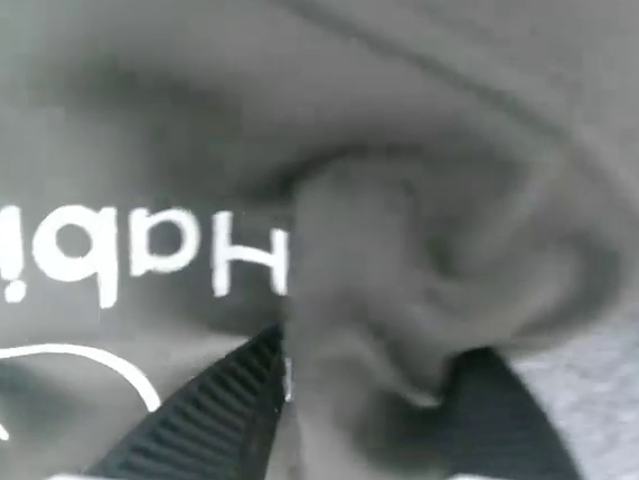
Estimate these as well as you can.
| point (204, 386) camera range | 4.0 in |
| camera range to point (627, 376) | 4.4 in |
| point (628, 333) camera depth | 4.2 in |
